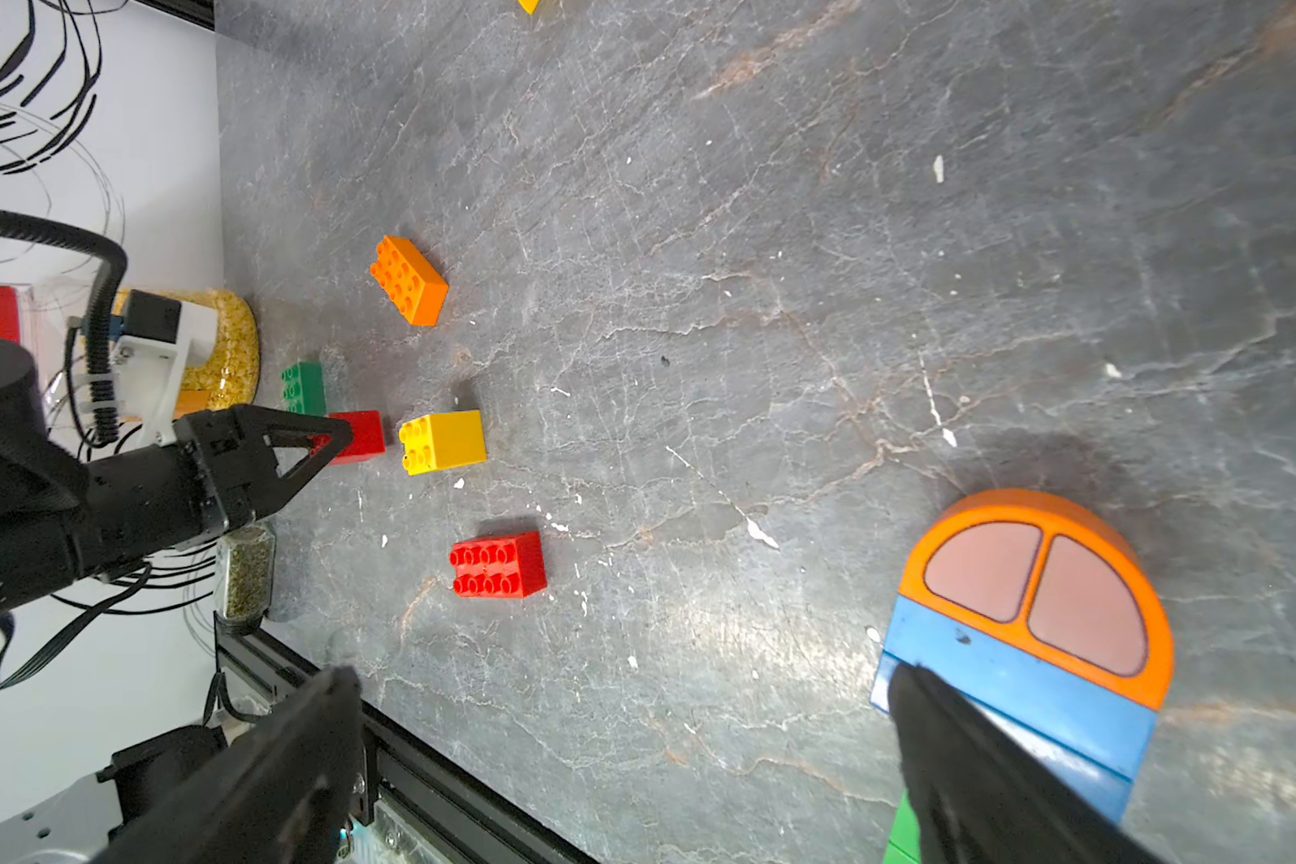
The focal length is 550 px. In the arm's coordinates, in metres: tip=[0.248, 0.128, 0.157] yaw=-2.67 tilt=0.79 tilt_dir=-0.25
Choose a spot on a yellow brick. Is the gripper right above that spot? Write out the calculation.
Yellow brick: pixel (444, 438)
Going straight down, the gripper lands at: (862, 534)
Gap right in the picture: about -0.242 m
Gap up in the picture: about 0.026 m
Picture right, in the arm's axes = (cos(yaw), sin(yaw)) = (cos(-2.67), sin(-2.67)) = (-0.891, -0.454)
Picture up, in the arm's axes = (-sin(yaw), cos(yaw)) = (0.454, -0.891)
Move = gap right * picture right + gap up * picture up = -0.242 * (-0.891, -0.454) + 0.026 * (0.454, -0.891) = (0.227, 0.087) m
New position = tip + move = (0.248, 0.128) + (0.227, 0.087) = (0.475, 0.215) m
Distance to move = sqrt(0.227^2 + 0.087^2) = 0.243 m
Lined up (within 0.02 m)? 0.243 >= 0.02, so no
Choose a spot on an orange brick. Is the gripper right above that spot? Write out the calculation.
Orange brick: pixel (407, 276)
Going straight down, the gripper lands at: (862, 534)
Gap right in the picture: about -0.291 m
Gap up in the picture: about 0.127 m
Picture right, in the arm's axes = (cos(yaw), sin(yaw)) = (cos(-2.67), sin(-2.67)) = (-0.891, -0.454)
Picture up, in the arm's axes = (-sin(yaw), cos(yaw)) = (0.454, -0.891)
Move = gap right * picture right + gap up * picture up = -0.291 * (-0.891, -0.454) + 0.127 * (0.454, -0.891) = (0.317, 0.019) m
New position = tip + move = (0.248, 0.128) + (0.317, 0.019) = (0.565, 0.147) m
Distance to move = sqrt(0.317^2 + 0.019^2) = 0.318 m
Lined up (within 0.02 m)? 0.318 >= 0.02, so no
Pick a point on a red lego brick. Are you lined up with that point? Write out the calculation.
Red lego brick: pixel (498, 567)
Going straight down, the gripper lands at: (862, 534)
Gap right in the picture: about -0.201 m
Gap up in the picture: about -0.044 m
Picture right, in the arm's axes = (cos(yaw), sin(yaw)) = (cos(-2.67), sin(-2.67)) = (-0.891, -0.454)
Picture up, in the arm's axes = (-sin(yaw), cos(yaw)) = (0.454, -0.891)
Move = gap right * picture right + gap up * picture up = -0.201 * (-0.891, -0.454) + (-0.044) * (0.454, -0.891) = (0.159, 0.130) m
New position = tip + move = (0.248, 0.128) + (0.159, 0.130) = (0.407, 0.258) m
Distance to move = sqrt(0.159^2 + 0.130^2) = 0.205 m
Lined up (within 0.02 m)? 0.205 >= 0.02, so no
